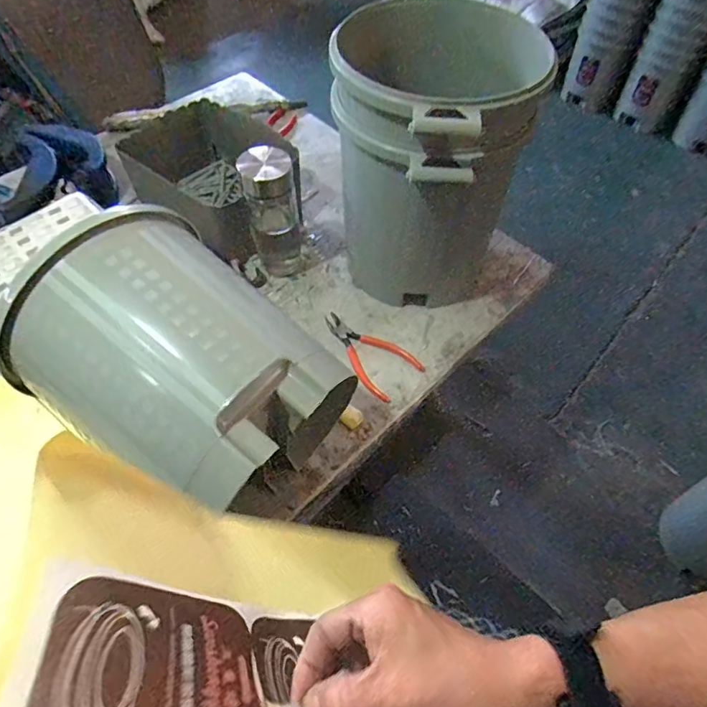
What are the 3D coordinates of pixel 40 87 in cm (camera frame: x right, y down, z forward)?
(-92.2, -78.6, 150.6)

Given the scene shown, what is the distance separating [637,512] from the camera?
46.45 inches

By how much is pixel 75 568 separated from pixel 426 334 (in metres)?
0.549

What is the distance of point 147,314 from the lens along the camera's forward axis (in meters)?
0.425

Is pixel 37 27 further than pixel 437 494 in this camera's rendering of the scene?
Yes

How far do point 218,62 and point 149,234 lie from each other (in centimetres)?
242.3

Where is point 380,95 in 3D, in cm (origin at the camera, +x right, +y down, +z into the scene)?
(2.7, -24.9, 48.2)

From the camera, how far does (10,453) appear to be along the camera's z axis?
25.01 inches

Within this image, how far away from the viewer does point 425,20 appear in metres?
0.616

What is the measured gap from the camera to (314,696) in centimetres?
25.0

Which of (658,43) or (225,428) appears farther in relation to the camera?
(658,43)

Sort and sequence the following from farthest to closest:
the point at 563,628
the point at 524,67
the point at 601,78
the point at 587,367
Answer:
1. the point at 601,78
2. the point at 587,367
3. the point at 563,628
4. the point at 524,67

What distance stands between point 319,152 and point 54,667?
910 mm

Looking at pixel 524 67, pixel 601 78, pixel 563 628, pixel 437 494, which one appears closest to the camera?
pixel 524 67

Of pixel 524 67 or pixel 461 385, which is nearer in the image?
pixel 524 67

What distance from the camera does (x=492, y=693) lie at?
0.238 meters

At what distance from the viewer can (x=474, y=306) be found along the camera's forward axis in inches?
28.83

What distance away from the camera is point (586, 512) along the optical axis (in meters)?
1.210

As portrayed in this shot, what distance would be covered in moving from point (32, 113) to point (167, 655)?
71.96 inches

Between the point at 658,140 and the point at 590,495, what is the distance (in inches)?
65.00

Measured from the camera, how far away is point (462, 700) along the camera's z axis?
236 mm

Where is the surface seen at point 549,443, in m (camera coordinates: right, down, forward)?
(0.501, 0.229, 1.268)

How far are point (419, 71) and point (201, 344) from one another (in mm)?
490
